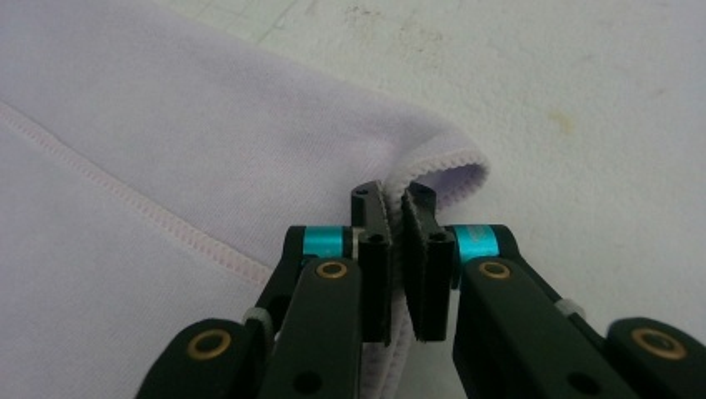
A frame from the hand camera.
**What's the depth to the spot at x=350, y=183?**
0.107 m.

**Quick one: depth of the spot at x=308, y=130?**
0.120 m.

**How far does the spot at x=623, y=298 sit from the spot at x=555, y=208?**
0.030 m.

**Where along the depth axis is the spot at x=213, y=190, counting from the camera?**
0.114 m.

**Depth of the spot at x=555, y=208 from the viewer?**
0.112 m.

